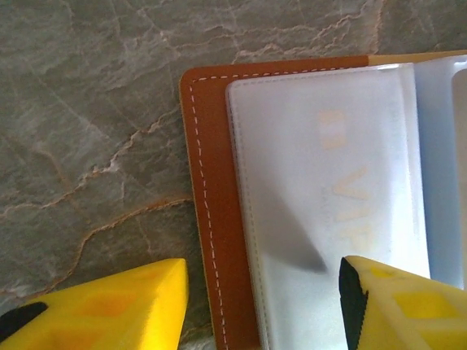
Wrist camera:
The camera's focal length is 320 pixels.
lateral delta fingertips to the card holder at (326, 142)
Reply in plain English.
19 millimeters to the right, roughly.
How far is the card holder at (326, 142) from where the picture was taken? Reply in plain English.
About 93 millimeters.
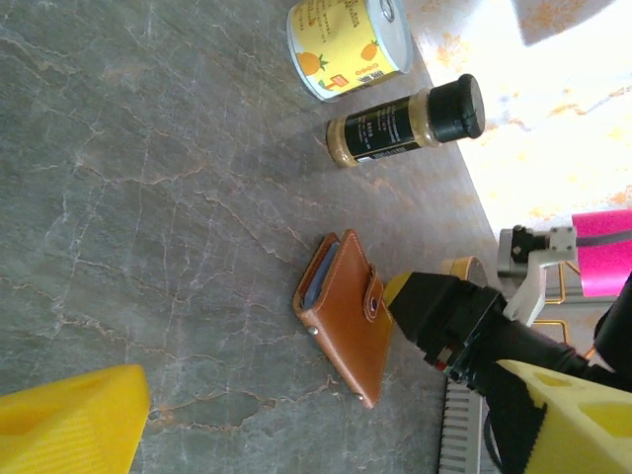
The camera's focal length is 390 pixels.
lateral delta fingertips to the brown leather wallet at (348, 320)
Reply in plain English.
20 millimeters to the right, roughly.
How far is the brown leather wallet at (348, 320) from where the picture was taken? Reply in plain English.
About 249 millimeters.
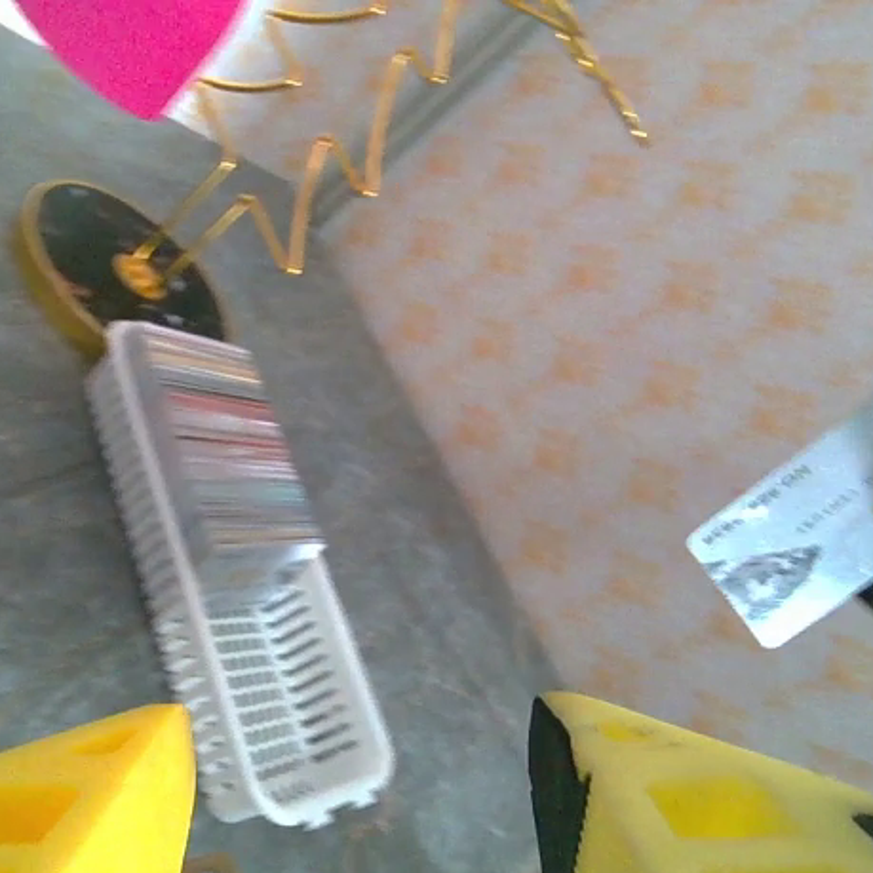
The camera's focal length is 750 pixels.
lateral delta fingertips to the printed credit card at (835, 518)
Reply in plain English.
105 millimeters to the right, roughly.
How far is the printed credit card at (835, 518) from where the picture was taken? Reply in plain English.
About 166 millimeters.
